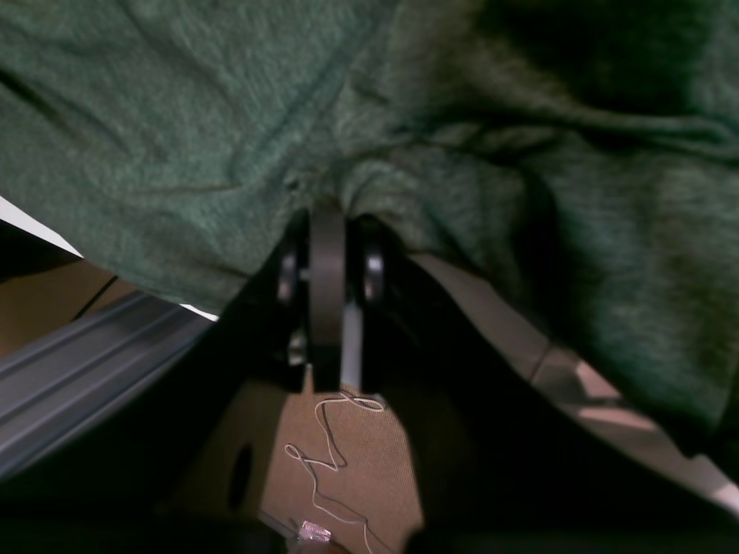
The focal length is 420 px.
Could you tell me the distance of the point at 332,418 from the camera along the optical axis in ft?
4.13

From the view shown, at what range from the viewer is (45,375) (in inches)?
8.48

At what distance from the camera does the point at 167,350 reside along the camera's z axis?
25.2 centimetres

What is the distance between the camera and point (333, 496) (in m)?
1.40

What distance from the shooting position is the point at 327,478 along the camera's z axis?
1.38m

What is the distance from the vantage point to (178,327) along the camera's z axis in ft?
0.87

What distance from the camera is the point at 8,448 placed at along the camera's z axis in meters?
0.18

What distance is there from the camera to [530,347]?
0.390 feet

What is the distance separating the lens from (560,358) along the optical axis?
0.388 feet
